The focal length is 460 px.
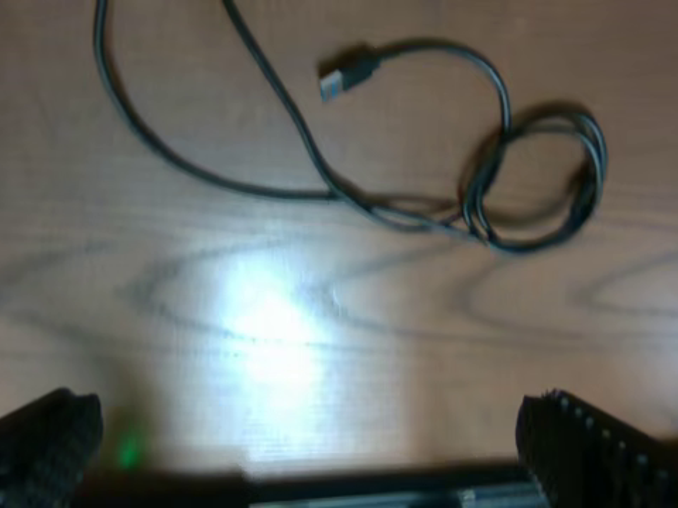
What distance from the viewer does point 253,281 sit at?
0.285 meters

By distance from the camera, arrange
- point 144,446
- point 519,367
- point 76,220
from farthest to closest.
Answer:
1. point 519,367
2. point 144,446
3. point 76,220

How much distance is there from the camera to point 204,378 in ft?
1.008

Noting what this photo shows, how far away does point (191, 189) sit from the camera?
255 millimetres

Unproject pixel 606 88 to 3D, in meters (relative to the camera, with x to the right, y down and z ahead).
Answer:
(0.157, -0.098, 0.277)

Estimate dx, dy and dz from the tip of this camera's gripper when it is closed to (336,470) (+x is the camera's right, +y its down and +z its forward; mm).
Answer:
(4, 139, 270)

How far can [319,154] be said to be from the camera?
0.260m

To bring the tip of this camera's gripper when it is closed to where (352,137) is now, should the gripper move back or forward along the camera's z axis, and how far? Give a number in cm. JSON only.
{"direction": "forward", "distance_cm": 16.6}

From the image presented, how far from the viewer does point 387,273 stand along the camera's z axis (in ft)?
0.986

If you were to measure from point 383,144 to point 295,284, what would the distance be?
10.1 cm

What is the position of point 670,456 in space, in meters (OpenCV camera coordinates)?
(0.048, 0.030, 0.069)

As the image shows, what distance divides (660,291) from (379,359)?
21.4cm

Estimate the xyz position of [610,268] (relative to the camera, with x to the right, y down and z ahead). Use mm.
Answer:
(190, 10, 332)

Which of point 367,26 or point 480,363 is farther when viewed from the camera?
point 480,363

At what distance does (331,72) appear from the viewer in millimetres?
244

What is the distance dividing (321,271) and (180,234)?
0.292 ft

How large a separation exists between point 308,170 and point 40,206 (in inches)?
5.93

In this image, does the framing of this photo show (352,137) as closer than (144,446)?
Yes

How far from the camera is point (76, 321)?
274 millimetres

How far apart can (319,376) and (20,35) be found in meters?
0.263

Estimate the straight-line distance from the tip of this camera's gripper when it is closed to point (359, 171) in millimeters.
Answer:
194

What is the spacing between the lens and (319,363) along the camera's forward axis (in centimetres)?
32.0

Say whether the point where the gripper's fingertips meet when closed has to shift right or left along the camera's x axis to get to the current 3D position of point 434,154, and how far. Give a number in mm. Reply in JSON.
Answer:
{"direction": "right", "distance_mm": 62}

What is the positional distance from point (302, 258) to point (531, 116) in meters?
0.160

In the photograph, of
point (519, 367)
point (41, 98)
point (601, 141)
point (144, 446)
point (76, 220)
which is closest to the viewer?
point (41, 98)

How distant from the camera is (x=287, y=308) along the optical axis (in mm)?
297

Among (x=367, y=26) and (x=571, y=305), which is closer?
(x=367, y=26)
